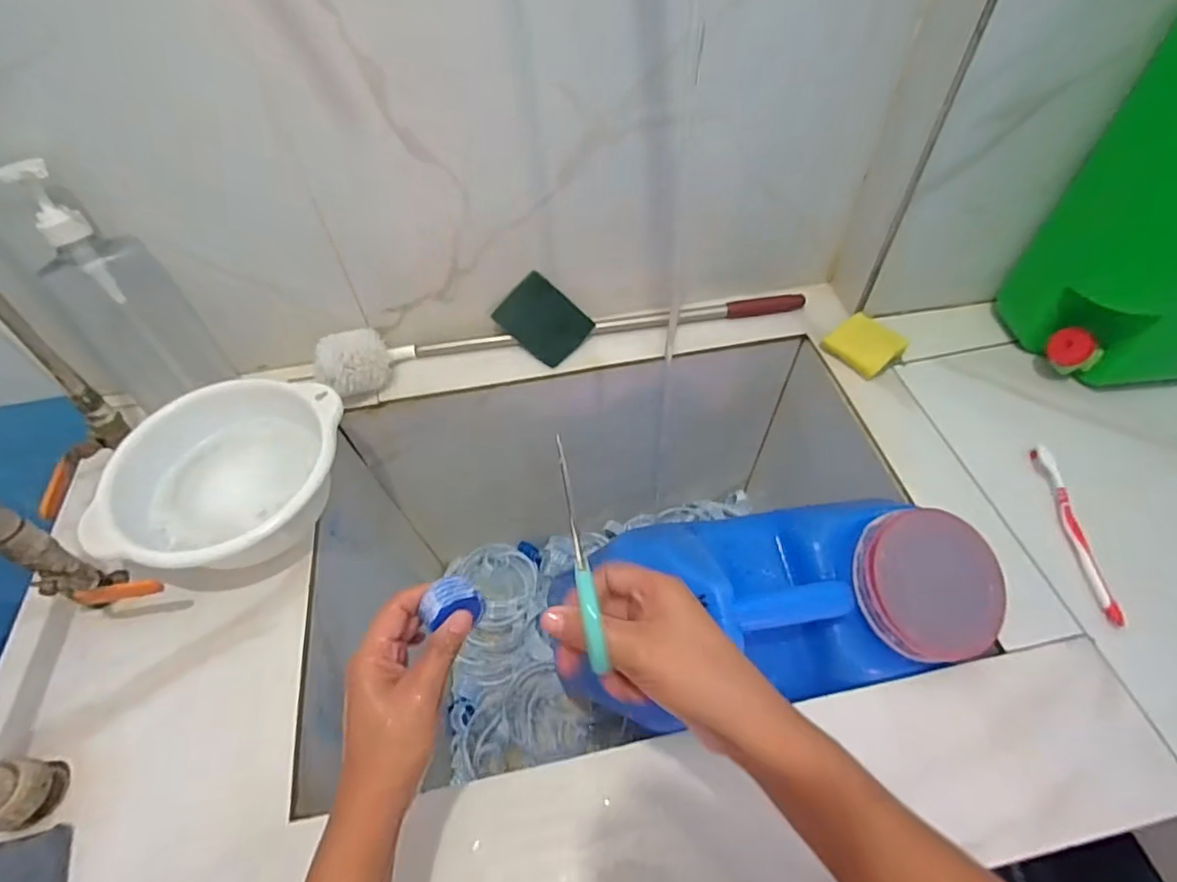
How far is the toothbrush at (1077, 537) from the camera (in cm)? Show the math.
Edge pixels: (1037, 446), (1118, 628)
Physical span across the line of sight ~ 18.6 cm
Span in pixels = sqrt((1118 - 1037)**2 + (628 - 446)**2) = 199 px
Focal length ~ 590 px
Distance from the camera = focal length * physical span / span in pixels = 590 * 18.6 / 199 = 55.1 cm
